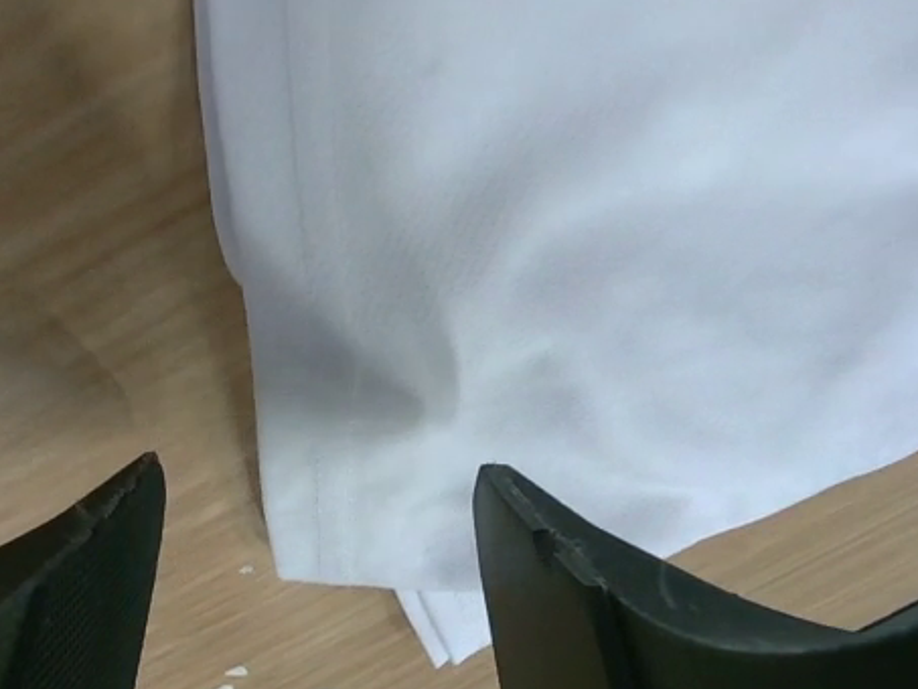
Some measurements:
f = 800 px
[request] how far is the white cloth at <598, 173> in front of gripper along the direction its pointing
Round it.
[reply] ~0.04m.
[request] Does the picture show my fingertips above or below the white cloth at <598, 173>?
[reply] Below.
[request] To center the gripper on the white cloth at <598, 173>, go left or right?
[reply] Right.
